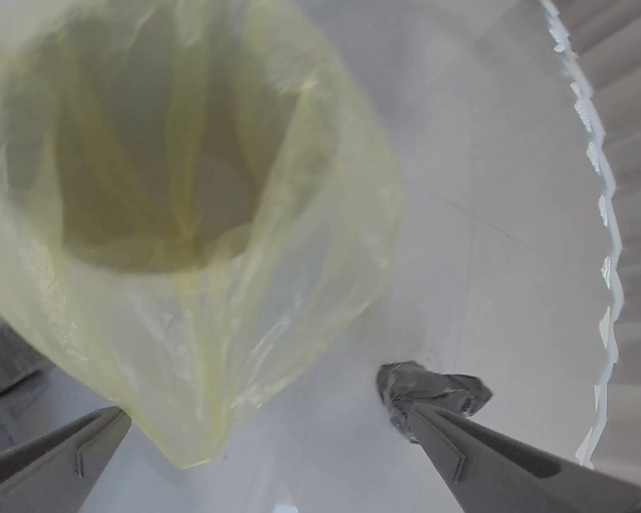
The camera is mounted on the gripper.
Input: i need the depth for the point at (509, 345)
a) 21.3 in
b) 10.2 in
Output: a
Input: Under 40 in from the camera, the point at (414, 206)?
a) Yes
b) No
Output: a
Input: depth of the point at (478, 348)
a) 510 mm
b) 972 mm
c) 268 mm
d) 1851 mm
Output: a
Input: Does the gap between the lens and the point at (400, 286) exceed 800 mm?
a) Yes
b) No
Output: b
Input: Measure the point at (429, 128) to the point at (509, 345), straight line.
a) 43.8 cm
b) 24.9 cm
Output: a
